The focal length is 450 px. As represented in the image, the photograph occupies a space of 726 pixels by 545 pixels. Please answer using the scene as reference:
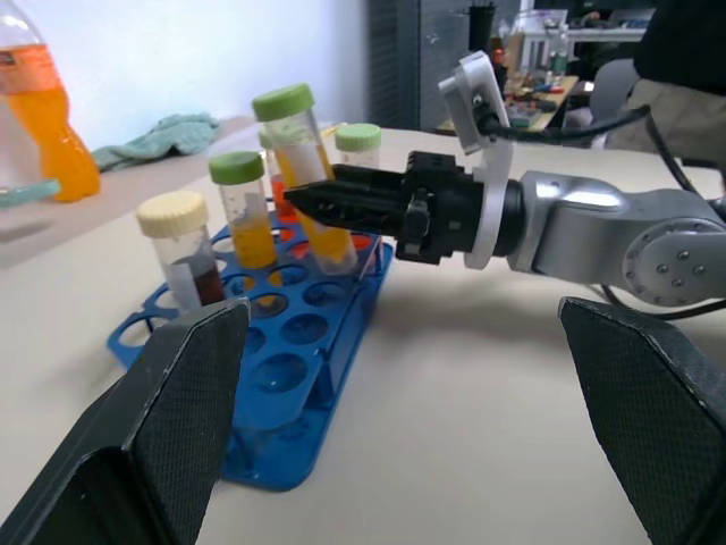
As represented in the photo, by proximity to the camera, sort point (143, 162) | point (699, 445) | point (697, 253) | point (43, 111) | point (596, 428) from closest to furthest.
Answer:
point (699, 445), point (596, 428), point (697, 253), point (43, 111), point (143, 162)

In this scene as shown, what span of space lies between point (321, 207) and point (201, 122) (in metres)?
0.655

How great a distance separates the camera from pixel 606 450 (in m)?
0.084

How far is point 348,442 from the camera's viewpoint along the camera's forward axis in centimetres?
23.7

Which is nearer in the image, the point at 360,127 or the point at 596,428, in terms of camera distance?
the point at 596,428

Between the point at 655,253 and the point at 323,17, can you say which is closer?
the point at 655,253

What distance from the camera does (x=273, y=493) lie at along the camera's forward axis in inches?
8.47

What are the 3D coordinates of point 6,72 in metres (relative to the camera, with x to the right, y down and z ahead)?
(-0.408, -0.233, 0.504)

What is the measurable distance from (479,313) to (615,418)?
237 millimetres

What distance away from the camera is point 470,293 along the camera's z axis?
336mm

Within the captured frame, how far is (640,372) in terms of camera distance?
73 mm

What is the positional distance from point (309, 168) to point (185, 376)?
204 millimetres

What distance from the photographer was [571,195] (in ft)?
0.788

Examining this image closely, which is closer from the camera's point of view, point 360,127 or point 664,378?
point 664,378

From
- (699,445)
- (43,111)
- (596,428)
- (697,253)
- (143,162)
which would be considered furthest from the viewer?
(143,162)

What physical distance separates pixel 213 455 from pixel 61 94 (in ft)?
2.061

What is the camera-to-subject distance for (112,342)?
0.832ft

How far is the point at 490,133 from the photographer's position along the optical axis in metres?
0.227

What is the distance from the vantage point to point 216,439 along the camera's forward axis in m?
0.080

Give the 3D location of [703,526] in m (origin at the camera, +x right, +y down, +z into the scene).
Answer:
(0.047, 0.035, 0.062)

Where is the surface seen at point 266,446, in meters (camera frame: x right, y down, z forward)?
(-0.051, 0.088, 0.231)

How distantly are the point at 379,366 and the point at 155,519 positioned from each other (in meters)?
0.226
